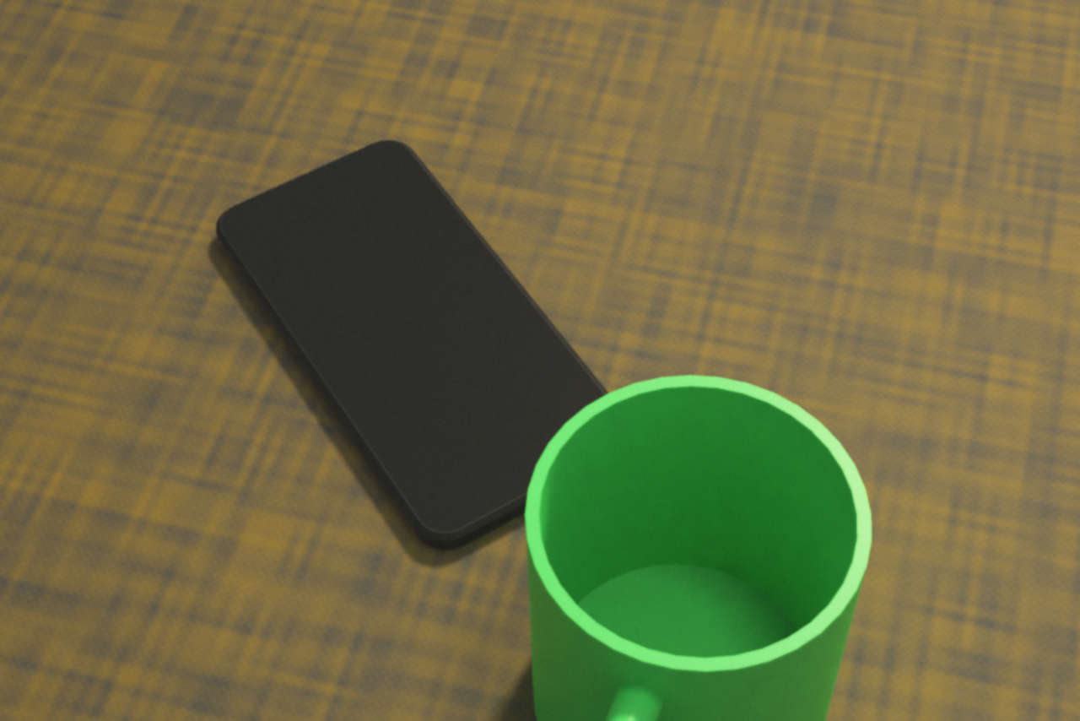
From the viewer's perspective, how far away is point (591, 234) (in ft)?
1.79

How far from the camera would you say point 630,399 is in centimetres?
40.4

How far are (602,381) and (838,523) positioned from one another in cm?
12.5

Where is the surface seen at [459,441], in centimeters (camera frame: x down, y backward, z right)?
(2.3, -49.1, -2.3)

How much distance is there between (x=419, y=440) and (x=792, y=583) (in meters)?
0.11

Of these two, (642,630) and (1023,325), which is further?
(1023,325)

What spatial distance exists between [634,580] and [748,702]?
0.10 meters

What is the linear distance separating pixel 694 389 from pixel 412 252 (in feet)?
0.50

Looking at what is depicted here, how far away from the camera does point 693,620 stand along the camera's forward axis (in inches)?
18.12

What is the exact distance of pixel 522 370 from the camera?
0.51 meters

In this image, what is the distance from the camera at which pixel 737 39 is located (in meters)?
0.60

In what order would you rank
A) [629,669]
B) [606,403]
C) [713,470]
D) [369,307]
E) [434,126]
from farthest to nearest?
[434,126] > [369,307] > [713,470] > [606,403] > [629,669]

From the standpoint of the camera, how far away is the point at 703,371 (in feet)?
1.69

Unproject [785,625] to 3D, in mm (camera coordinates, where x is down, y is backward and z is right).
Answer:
(70, -459, 65)

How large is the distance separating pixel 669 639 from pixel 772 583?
0.03m

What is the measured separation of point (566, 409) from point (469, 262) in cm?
6.2

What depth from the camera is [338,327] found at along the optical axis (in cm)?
51.6

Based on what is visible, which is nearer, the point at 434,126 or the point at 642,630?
the point at 642,630

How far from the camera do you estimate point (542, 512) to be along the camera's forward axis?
1.296 feet

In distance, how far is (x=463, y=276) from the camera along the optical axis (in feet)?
1.73

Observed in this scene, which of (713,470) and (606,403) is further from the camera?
(713,470)

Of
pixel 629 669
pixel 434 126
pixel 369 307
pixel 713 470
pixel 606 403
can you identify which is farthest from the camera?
pixel 434 126

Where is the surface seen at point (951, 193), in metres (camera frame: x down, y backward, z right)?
(-0.053, -0.555, 0.131)
